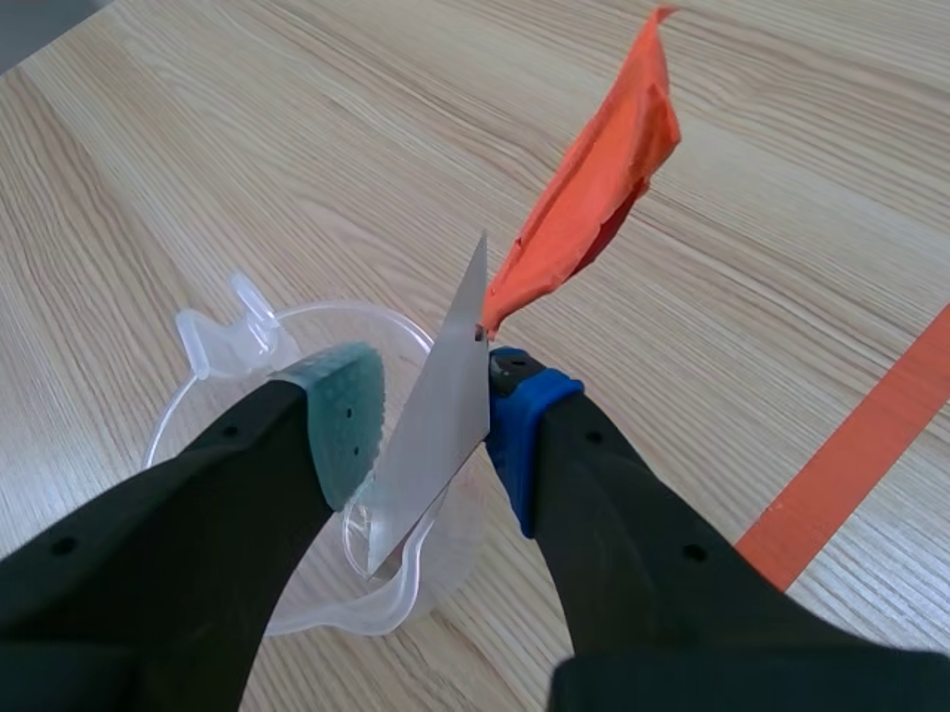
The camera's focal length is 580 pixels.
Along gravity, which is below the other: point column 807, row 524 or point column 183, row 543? point column 807, row 524
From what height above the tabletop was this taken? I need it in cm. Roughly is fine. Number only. 22
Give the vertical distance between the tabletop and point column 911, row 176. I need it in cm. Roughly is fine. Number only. 0
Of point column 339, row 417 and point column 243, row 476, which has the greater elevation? point column 243, row 476
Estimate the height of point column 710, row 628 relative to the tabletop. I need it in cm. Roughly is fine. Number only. 16
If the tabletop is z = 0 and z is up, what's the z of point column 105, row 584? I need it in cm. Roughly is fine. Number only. 17
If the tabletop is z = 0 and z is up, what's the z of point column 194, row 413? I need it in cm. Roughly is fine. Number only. 8
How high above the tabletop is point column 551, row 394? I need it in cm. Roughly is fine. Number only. 13
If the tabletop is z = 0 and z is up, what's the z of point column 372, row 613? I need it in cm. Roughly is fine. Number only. 9
